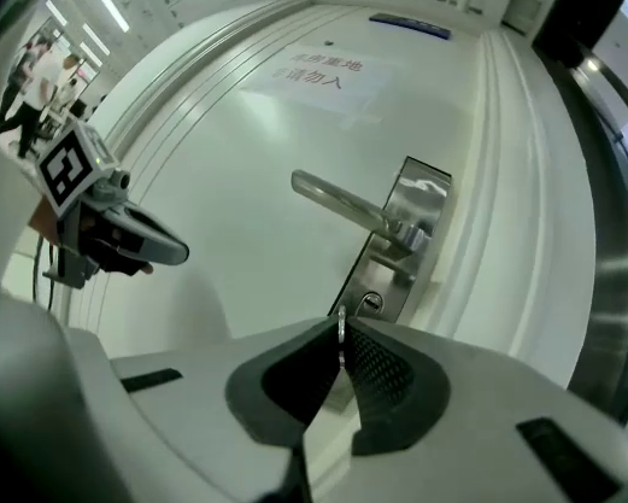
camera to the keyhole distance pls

I'd say 184mm.

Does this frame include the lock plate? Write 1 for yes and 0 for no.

1

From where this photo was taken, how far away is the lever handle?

Its depth is about 152mm.

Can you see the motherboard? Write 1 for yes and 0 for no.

0

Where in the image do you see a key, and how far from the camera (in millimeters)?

(341, 323), 105mm

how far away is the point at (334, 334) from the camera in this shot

About 102mm.

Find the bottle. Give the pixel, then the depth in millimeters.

This photo doesn't show any bottle.

